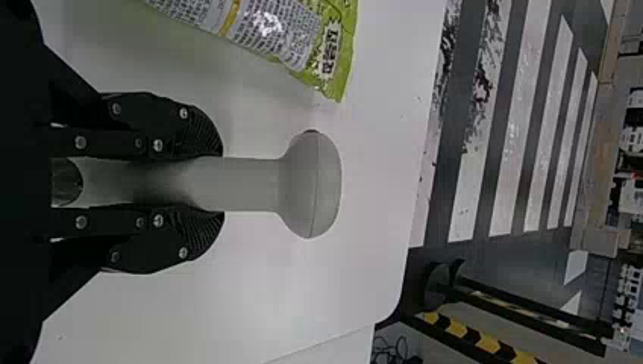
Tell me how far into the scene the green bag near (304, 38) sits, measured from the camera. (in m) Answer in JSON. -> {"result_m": 0.26}
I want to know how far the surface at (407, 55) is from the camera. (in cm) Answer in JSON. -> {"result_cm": 43}
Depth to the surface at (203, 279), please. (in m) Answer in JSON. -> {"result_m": 0.28}
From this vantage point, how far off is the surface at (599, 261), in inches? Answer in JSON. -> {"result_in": 313}
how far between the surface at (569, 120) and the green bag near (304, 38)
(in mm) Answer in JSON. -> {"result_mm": 4959}
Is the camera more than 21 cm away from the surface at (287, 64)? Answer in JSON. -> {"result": true}
